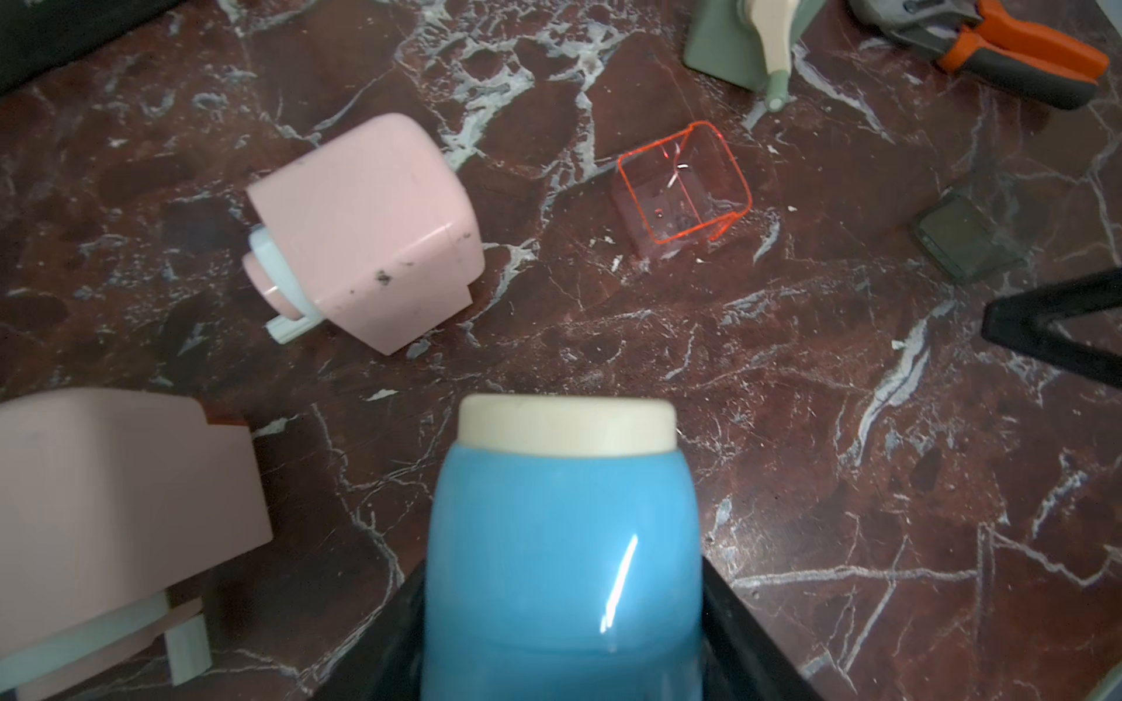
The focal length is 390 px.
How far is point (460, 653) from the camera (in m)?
0.066
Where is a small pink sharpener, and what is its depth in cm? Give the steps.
Location: (364, 242)
Edge pixels: (266, 299), (464, 190)
Size in the image = √((464 − 266)² + (299 − 190)²) = 226 px
Actual size ≈ 7.7 cm
Depth = focal length × actual size ÷ size in the image = 390 × 7.7 ÷ 226 = 13.3 cm
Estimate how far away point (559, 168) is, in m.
0.236
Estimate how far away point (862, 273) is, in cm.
24.9
